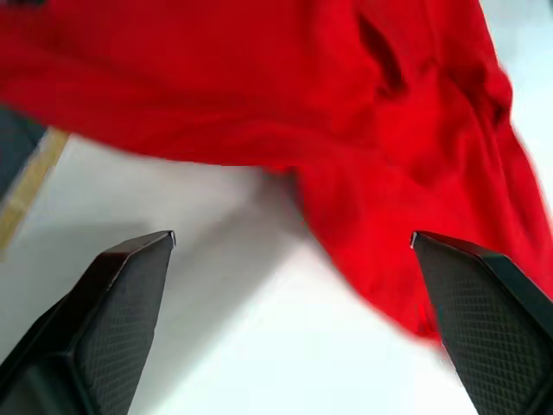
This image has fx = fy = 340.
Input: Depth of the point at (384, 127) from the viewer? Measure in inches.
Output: Roughly 6.9 in.
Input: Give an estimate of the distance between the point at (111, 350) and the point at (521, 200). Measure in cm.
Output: Roughly 26.2 cm.
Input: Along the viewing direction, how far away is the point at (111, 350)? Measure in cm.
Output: Roughly 6.3 cm.
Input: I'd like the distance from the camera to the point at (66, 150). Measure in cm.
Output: Roughly 10.0 cm.
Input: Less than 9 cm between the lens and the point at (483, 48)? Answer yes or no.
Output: No.
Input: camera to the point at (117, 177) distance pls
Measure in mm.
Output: Roughly 105 mm.
